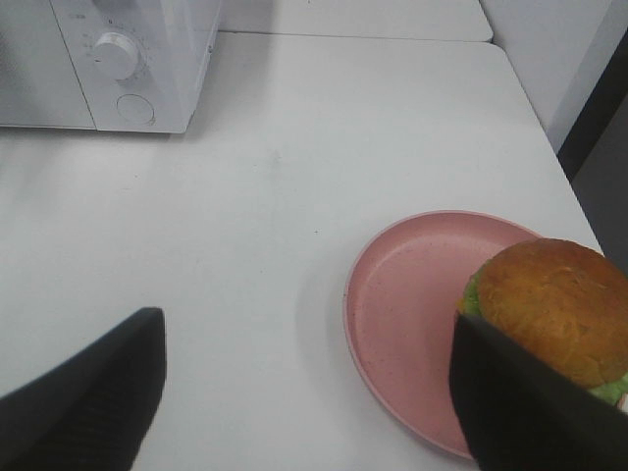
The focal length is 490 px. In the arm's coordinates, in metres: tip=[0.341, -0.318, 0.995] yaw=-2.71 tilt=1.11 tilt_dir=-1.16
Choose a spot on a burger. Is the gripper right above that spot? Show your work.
Burger: at (554, 299)
Where the gripper would land: below the image
Gap right in the image ~ 0.156 m
Gap up in the image ~ 0.107 m
Image right, in the arm's axes = (cos(yaw), sin(yaw)) = (cos(-2.71), sin(-2.71)) = (-0.908, -0.418)
Image up, in the arm's axes = (-sin(yaw), cos(yaw)) = (0.418, -0.908)
Move = gap right * image right + gap up * image up = 0.156 * (-0.908, -0.418) + 0.107 * (0.418, -0.908) = (-0.097, -0.162) m
Target = tip + move = (0.341, -0.318) + (-0.097, -0.162) = (0.244, -0.480) m
Distance to move = sqrt((-0.097)**2 + (-0.162)**2) = 0.189 m
Lined up (within 0.02 m)? 0.189 >= 0.02, so no
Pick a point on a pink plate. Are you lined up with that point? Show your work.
Pink plate: at (412, 295)
Where the gripper would land: below the image
Gap right in the image ~ 0.098 m
Gap up in the image ~ 0.169 m
Image right, in the arm's axes = (cos(yaw), sin(yaw)) = (cos(-2.71), sin(-2.71)) = (-0.908, -0.418)
Image up, in the arm's axes = (-sin(yaw), cos(yaw)) = (0.418, -0.908)
Move = gap right * image right + gap up * image up = 0.098 * (-0.908, -0.418) + 0.169 * (0.418, -0.908) = (-0.018, -0.194) m
Target = tip + move = (0.341, -0.318) + (-0.018, -0.194) = (0.323, -0.512) m
Distance to move = sqrt((-0.018)**2 + (-0.194)**2) = 0.195 m
Lined up (within 0.02 m)? 0.195 >= 0.02, so no
